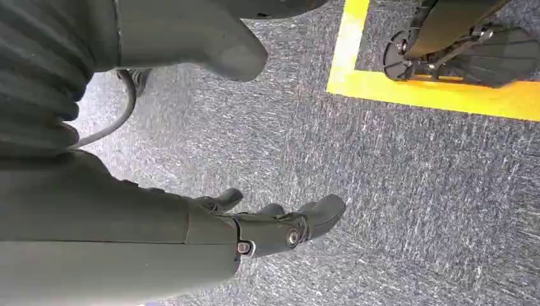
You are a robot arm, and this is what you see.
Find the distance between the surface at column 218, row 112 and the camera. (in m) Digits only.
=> 0.934
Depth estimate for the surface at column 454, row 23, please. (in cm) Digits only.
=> 28.1
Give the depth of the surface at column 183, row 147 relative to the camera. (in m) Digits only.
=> 1.077
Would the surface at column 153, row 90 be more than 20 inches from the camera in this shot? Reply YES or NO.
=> YES
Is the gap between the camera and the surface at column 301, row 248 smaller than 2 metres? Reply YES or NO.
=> YES
